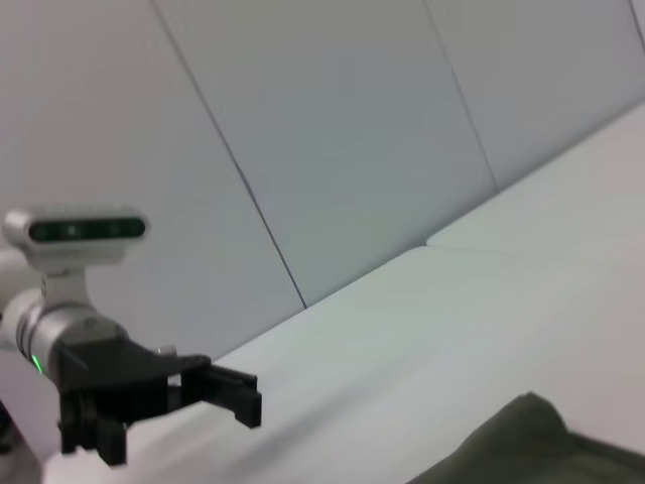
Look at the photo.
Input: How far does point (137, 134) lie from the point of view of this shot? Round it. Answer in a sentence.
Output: The estimated depth of point (137, 134) from the camera is 32 inches.
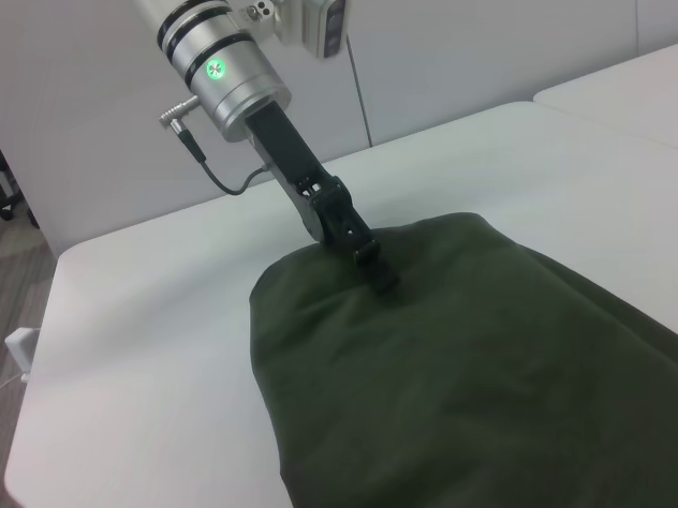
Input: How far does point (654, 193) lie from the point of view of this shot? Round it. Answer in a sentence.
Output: The estimated depth of point (654, 193) from the camera is 21 inches.
